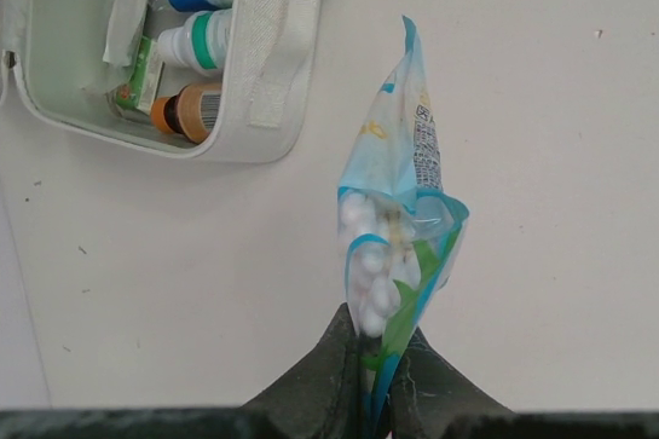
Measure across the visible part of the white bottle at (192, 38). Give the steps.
Physical span ~ 3.7 cm
Endpoints: (189, 67), (196, 13)
Span in pixels = sqrt((196 - 189)**2 + (67 - 13)**2) = 54 px
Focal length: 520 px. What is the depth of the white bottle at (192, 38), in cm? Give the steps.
Distance from the camera = focal length * physical span / span in pixels = 520 * 3.7 / 54 = 35.6 cm
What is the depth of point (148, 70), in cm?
42.4
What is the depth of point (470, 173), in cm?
33.6
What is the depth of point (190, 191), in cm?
45.3
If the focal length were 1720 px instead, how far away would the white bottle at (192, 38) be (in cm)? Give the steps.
Distance from the camera = focal length * physical span / span in pixels = 1720 * 3.7 / 54 = 117.9 cm
